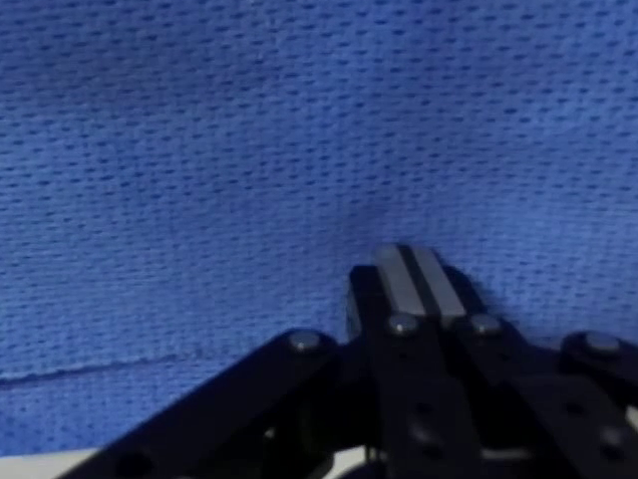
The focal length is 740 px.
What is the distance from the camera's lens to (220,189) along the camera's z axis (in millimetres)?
164

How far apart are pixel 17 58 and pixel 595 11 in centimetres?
11.6

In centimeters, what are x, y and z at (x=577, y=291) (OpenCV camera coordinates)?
(6.2, 1.3, 18.3)

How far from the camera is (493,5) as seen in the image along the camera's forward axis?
14.7 centimetres

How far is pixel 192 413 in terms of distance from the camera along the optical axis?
10.4cm

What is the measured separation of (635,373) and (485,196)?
2.31 inches

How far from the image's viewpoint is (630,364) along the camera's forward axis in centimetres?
12.4

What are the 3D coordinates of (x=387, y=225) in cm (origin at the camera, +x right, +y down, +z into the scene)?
(1.6, -0.3, 17.2)

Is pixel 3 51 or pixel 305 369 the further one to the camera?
pixel 3 51

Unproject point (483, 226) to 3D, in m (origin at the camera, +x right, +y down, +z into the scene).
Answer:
(0.038, -0.003, 0.173)

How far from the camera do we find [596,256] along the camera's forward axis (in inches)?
7.01

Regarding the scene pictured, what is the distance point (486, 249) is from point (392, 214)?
2.5 cm

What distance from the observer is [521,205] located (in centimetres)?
17.1

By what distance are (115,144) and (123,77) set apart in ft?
0.051

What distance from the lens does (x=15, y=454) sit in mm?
194

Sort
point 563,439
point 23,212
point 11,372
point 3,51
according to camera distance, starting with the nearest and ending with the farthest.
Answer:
point 563,439 < point 3,51 < point 23,212 < point 11,372

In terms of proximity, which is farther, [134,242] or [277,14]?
[134,242]

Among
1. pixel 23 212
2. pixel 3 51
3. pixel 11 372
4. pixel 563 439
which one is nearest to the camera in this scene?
pixel 563 439

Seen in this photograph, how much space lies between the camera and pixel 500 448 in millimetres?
113

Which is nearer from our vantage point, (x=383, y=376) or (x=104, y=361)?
(x=383, y=376)

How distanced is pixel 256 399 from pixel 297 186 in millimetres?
67

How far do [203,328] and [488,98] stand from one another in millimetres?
88

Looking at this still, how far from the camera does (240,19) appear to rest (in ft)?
0.471
